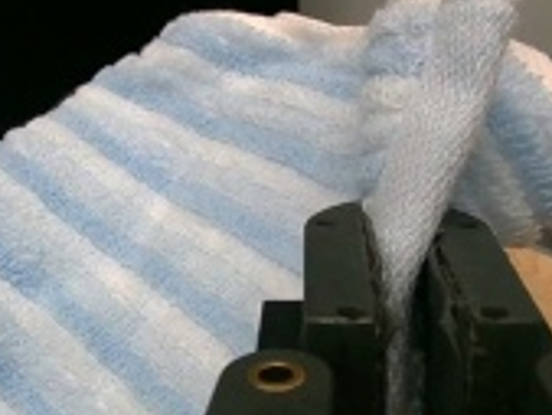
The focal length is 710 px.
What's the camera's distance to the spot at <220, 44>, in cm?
19.2 cm.

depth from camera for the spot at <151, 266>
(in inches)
6.1 in.

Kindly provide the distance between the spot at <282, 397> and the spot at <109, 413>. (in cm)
6.9 cm.

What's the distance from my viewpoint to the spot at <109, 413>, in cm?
12.7 cm.

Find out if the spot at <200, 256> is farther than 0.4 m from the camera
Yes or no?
No.

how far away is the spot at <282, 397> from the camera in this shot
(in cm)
6.7 cm.

